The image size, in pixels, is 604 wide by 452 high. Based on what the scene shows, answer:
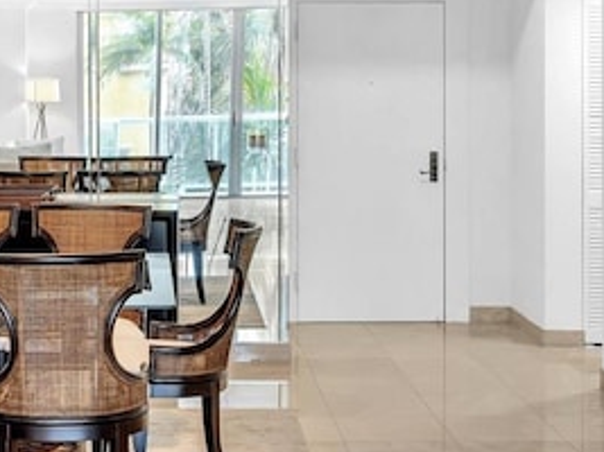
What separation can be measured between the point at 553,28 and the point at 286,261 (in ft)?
6.68

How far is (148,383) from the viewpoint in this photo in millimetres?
4243

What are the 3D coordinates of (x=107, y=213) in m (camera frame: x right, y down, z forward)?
(-0.78, -0.05, 4.96)

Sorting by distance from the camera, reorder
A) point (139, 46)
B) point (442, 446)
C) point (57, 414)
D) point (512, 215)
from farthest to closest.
point (512, 215) → point (139, 46) → point (442, 446) → point (57, 414)

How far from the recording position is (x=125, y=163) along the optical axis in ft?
21.2

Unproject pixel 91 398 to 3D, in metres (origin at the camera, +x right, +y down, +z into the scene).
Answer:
(-0.62, 0.51, 3.69)

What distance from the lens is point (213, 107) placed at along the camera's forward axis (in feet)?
21.3

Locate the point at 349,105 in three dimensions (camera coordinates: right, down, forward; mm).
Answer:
(298, -765, 7885)

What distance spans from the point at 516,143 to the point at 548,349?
131 centimetres

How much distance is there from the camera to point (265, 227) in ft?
21.8

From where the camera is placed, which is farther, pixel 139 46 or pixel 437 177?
pixel 437 177

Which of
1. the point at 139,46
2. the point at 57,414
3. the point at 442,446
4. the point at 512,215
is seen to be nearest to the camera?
the point at 57,414

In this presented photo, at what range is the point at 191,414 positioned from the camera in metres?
5.79

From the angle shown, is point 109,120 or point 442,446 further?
point 109,120

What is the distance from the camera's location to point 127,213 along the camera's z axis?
16.1 ft

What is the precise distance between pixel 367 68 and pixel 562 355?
2.13 meters

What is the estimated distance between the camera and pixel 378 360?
22.5 feet

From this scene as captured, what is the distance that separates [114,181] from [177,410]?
1.29 m

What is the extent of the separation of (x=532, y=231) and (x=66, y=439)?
4327 millimetres

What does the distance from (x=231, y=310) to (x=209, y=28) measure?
2.43m

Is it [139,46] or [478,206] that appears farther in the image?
[478,206]

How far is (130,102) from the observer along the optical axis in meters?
6.42

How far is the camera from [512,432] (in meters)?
5.47
